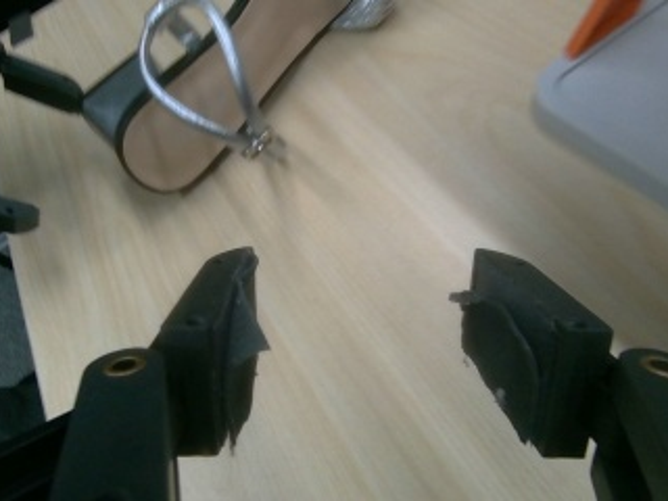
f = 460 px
Q: Between the point at (26, 309) and the point at (543, 470), what's closest to the camera?
A: Between the point at (26, 309) and the point at (543, 470), the one closer to the camera is the point at (543, 470).
Q: Could you work out the distance between the point at (543, 470) and the point at (395, 151) (cm)? A rough figure will do.
A: The Euclidean distance from the point at (543, 470) to the point at (395, 151) measures 15 centimetres.
Q: Which one is closer up, the point at (481, 57) or the point at (585, 21)?
A: Comparing the point at (481, 57) and the point at (585, 21), the smaller distance from the camera belongs to the point at (585, 21).
Q: The point at (395, 151) is how far from the camera (cm)? A rough figure will do.
A: Along the camera's viewing axis, the point at (395, 151) is 23 centimetres out.
